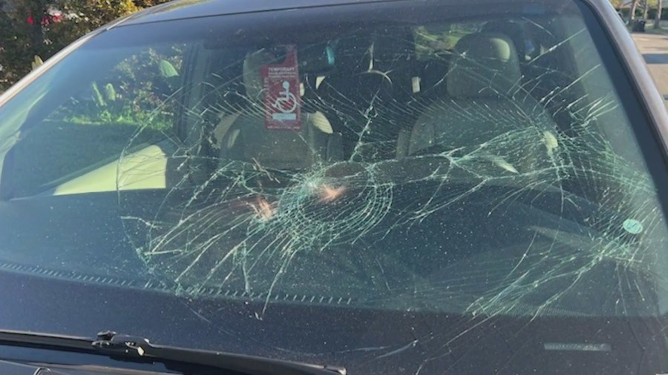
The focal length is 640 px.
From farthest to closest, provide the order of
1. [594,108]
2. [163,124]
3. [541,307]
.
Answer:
1. [163,124]
2. [594,108]
3. [541,307]

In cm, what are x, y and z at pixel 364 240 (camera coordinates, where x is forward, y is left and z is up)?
(159, -7, -13)

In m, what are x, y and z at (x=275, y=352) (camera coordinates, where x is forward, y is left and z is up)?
(1.34, 0.12, -0.34)

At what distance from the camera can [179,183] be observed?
1.92 m

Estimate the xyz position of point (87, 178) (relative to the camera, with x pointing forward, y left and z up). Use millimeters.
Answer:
(2119, 811, 28)

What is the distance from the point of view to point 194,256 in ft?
5.42

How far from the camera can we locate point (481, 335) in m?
1.33

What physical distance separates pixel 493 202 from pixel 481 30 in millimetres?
542

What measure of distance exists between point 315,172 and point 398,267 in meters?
0.43

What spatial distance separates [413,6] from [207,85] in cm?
70

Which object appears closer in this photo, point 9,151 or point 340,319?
point 340,319

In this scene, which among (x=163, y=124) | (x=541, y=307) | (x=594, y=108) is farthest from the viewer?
(x=163, y=124)

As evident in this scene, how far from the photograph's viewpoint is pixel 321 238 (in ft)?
5.32

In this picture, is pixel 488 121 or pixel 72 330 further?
pixel 488 121

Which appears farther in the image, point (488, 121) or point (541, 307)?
point (488, 121)

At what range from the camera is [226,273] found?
62.2 inches

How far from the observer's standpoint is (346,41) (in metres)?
1.89

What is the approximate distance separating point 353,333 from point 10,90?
5.25 ft

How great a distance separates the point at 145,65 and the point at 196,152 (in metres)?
0.34

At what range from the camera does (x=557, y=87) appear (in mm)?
1741

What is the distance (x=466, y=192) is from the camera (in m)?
1.64

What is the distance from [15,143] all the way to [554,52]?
1731mm

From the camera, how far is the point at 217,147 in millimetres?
2006
